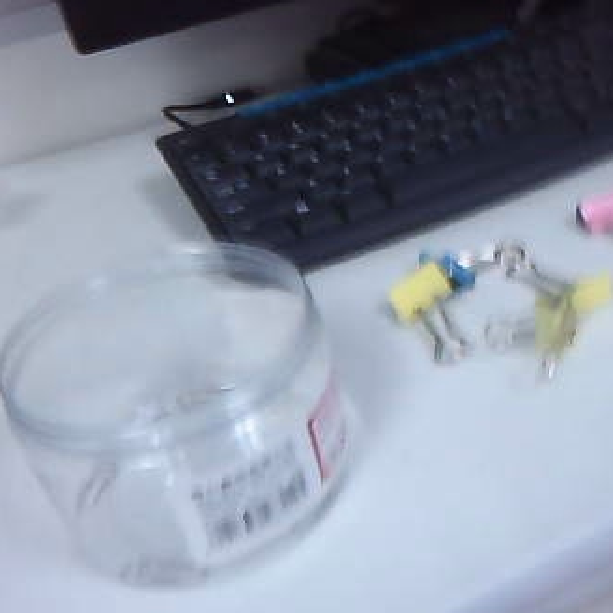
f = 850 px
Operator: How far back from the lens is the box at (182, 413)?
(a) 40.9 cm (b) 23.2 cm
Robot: (b) 23.2 cm
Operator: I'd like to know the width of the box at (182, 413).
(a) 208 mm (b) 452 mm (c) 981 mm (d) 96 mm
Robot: (d) 96 mm
